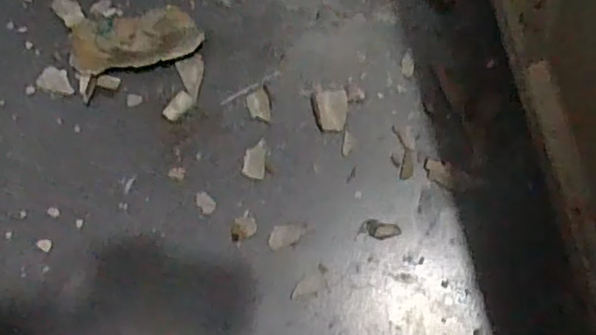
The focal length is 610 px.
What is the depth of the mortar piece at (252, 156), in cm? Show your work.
Edge pixels: (261, 138), (258, 179)
Actual size ≈ 3.2 cm
Apparent size = √((261 - 258)² + (179 - 138)²) = 41 px
Distance = focal length · actual size / apparent size = 610 · 3.2 / 41 = 47.6 cm
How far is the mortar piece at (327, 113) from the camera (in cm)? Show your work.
Edge pixels: (329, 89), (329, 131)
Actual size ≈ 3.3 cm
Apparent size = 131 - 89 = 42 px
Distance = focal length · actual size / apparent size = 610 · 3.3 / 42 = 47.9 cm
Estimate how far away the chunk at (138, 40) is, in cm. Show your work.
Edge pixels: (71, 54), (204, 32)
Actual size ≈ 10.6 cm
Apparent size = √((204 - 71)² + (54 - 32)²) = 135 px
Distance = focal length · actual size / apparent size = 610 · 10.6 / 135 = 47.9 cm
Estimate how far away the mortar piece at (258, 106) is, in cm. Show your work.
Edge pixels: (260, 86), (267, 122)
Actual size ≈ 2.9 cm
Apparent size = √((267 - 260)² + (122 - 86)²) = 37 px
Distance = focal length · actual size / apparent size = 610 · 2.9 / 37 = 47.8 cm
